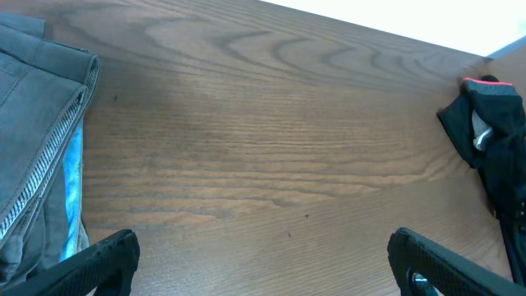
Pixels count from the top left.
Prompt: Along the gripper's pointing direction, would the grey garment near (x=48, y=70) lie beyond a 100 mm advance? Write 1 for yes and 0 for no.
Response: 1

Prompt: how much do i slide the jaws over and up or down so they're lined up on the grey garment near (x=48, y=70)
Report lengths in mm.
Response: 190 mm to the left; 32 mm up.

